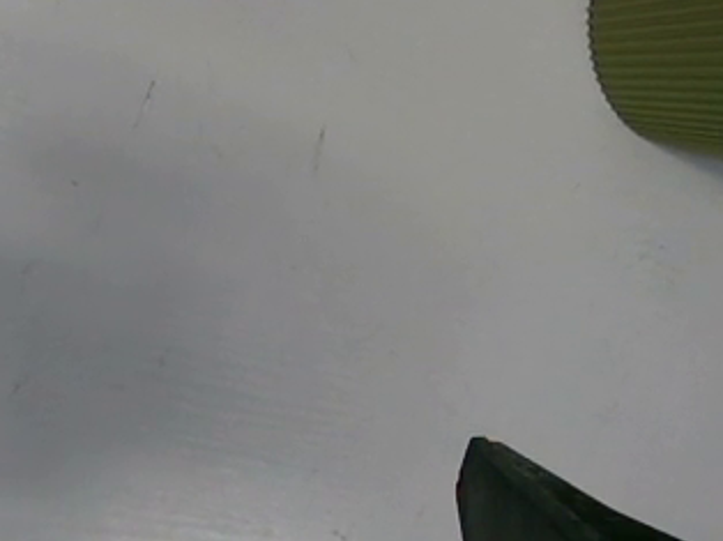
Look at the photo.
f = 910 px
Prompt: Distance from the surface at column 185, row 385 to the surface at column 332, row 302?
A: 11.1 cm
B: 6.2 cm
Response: B: 6.2 cm

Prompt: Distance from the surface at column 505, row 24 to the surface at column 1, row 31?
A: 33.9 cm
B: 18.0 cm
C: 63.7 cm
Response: B: 18.0 cm

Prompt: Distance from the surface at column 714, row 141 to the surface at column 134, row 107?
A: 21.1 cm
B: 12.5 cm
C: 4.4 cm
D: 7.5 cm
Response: A: 21.1 cm

